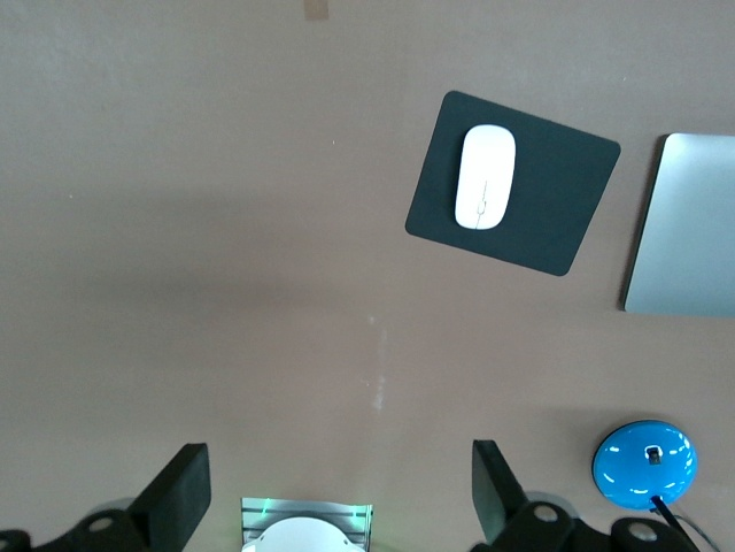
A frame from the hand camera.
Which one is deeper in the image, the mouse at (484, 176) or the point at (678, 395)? The point at (678, 395)
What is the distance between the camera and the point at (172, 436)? 61.5 centimeters
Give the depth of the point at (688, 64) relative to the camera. 46.6 centimeters
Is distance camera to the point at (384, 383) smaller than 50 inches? Yes
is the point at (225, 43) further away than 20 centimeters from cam Yes
